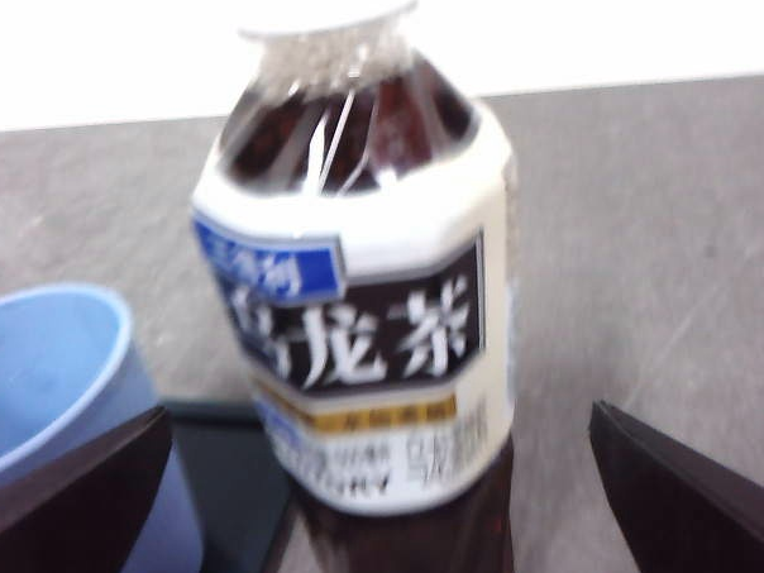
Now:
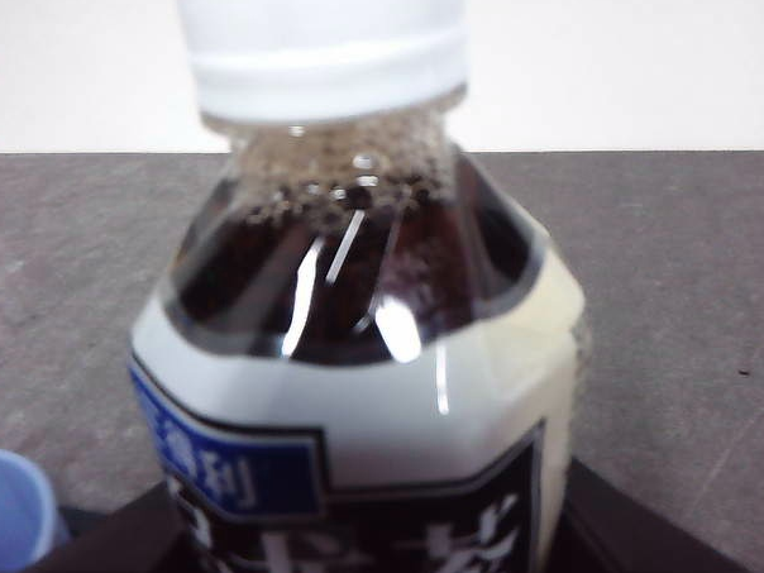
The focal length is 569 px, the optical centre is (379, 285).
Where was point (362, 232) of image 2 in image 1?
moved
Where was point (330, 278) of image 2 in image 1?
moved
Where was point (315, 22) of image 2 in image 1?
out of view
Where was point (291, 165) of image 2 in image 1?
moved
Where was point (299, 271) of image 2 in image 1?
moved
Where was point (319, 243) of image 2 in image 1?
moved
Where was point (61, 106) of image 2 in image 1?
[64, 76]
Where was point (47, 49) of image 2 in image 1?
[48, 20]
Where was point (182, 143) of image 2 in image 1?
[182, 104]
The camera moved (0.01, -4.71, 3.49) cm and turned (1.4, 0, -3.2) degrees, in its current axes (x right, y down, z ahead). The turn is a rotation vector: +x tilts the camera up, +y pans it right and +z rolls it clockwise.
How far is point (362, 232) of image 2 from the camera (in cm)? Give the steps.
Same point in image 1: it moved, so can't triangulate
Depth by eye ≈ 7.2 cm
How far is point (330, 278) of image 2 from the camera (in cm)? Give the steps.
Same point in image 1: it moved, so can't triangulate
Depth by eye ≈ 6.8 cm
